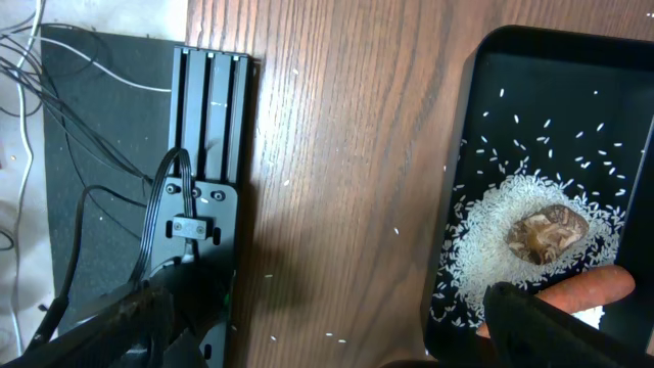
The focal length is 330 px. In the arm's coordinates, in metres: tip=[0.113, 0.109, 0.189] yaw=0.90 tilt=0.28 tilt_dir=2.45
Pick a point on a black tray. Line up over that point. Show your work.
Black tray: at (470, 153)
Going straight down, the gripper lands at: (327, 182)
Error right in the picture ≈ 0.123 m
Error up in the picture ≈ 0.027 m
Picture right, in the arm's axes = (cos(yaw), sin(yaw)) = (cos(0.90), sin(0.90)) = (0.622, 0.783)
Picture up, in the arm's axes = (-sin(yaw), cos(yaw)) = (-0.783, 0.622)
Move = error right * picture right + error up * picture up = 0.123 * (0.622, 0.783) + 0.027 * (-0.783, 0.622) = (0.055, 0.113) m
New position = tip + move = (0.113, 0.109) + (0.055, 0.113) = (0.168, 0.222) m
Distance to move = sqrt(0.055^2 + 0.113^2) = 0.126 m
Already lined up (within 0.02 m)? 0.126 >= 0.02, so no
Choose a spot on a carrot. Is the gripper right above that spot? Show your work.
Carrot: at (603, 291)
Going straight down, the gripper lands at: (327, 182)
Error right in the picture ≈ 0.234 m
Error up in the picture ≈ -0.085 m
Picture right, in the arm's axes = (cos(yaw), sin(yaw)) = (cos(0.90), sin(0.90)) = (0.622, 0.783)
Picture up, in the arm's axes = (-sin(yaw), cos(yaw)) = (-0.783, 0.622)
Move = error right * picture right + error up * picture up = 0.234 * (0.622, 0.783) + (-0.085) * (-0.783, 0.622) = (0.212, 0.130) m
New position = tip + move = (0.113, 0.109) + (0.212, 0.130) = (0.325, 0.239) m
Distance to move = sqrt(0.212^2 + 0.130^2) = 0.249 m
Lined up (within 0.02 m)? 0.249 >= 0.02, so no
